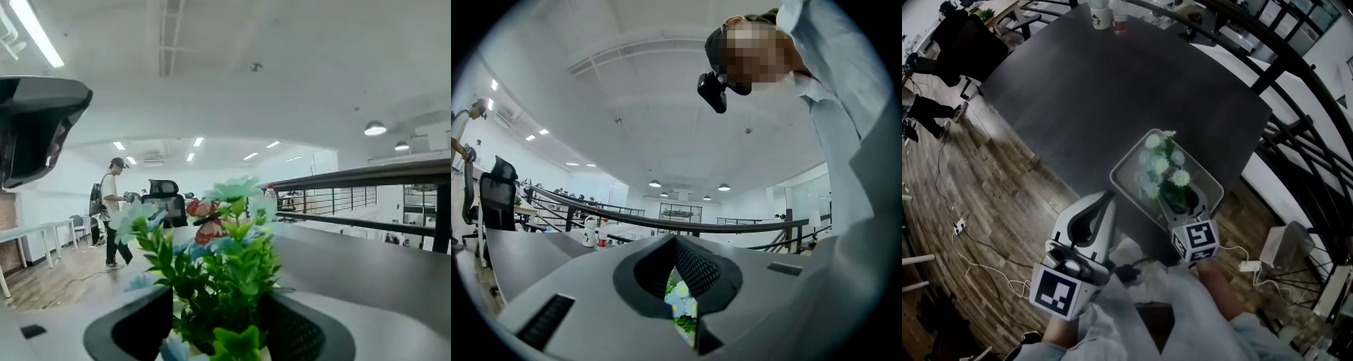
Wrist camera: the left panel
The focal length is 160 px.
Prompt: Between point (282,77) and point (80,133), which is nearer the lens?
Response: point (80,133)

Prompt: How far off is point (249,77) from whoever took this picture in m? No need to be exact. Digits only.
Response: 3.3

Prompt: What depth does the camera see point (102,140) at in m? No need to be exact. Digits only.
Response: 2.5

